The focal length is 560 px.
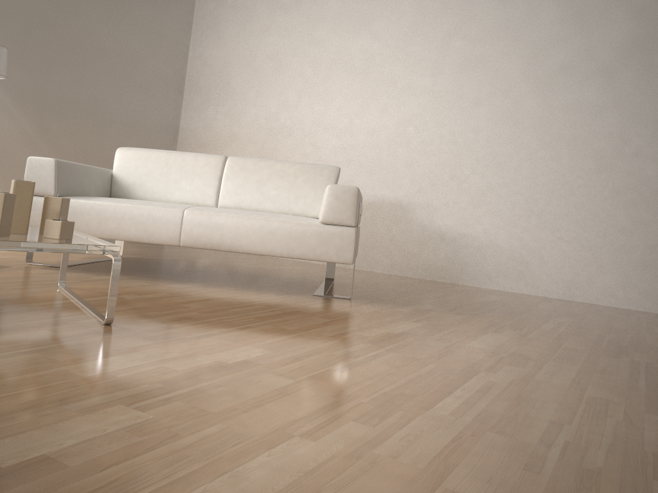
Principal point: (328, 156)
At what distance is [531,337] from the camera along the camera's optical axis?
2.32 meters

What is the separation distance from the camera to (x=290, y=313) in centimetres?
232

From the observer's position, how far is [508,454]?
1.06 m

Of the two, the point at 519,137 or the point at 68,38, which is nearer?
the point at 519,137

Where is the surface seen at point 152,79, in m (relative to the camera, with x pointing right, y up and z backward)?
(-1.75, 0.77, -5.58)

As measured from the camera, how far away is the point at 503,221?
13.7ft

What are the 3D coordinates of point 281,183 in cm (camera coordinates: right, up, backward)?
(-30, -17, -349)

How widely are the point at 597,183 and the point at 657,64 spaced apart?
895 mm

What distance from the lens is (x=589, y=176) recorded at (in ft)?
12.9

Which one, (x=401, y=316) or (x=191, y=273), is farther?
(x=191, y=273)

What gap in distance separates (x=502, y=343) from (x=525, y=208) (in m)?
2.16

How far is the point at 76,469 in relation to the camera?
2.76 ft

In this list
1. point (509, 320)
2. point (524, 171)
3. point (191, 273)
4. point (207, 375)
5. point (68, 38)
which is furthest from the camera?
point (68, 38)

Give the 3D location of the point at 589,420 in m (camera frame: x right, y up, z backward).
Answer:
(0.61, -0.61, -1.31)

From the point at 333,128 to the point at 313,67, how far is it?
2.09 feet

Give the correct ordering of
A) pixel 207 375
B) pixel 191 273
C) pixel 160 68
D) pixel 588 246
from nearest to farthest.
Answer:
pixel 207 375
pixel 191 273
pixel 588 246
pixel 160 68

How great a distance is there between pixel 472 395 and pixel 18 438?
1012mm

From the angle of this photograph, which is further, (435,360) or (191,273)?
(191,273)

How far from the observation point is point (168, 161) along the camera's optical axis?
3.59 m

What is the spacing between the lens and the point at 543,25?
4.22m

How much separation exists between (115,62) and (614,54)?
4.16m

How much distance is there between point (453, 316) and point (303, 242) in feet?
2.63

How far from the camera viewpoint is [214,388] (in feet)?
4.18
